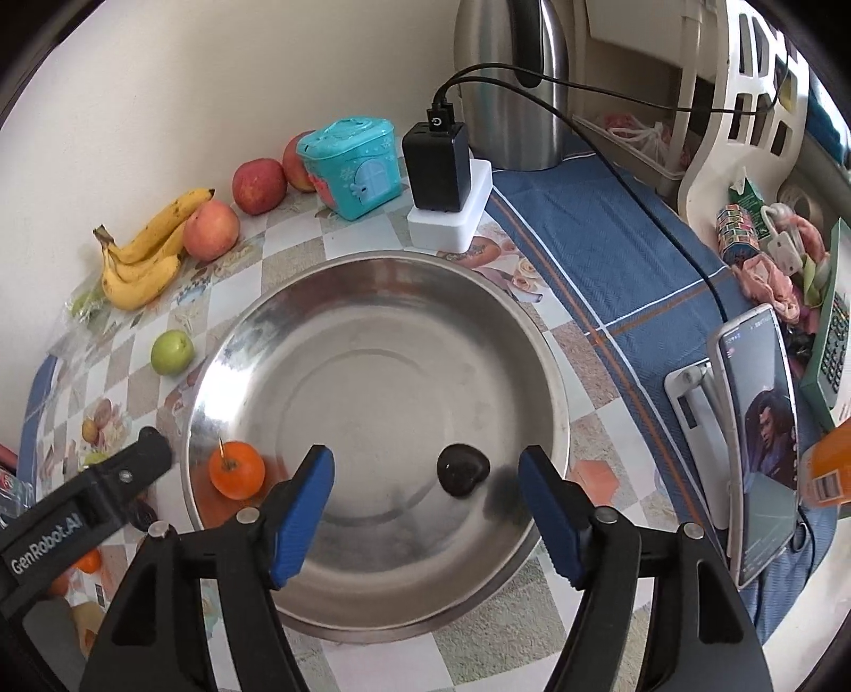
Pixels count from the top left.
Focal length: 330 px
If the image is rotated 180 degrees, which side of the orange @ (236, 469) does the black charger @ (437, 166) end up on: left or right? left
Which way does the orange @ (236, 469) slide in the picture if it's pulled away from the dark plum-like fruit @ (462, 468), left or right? left
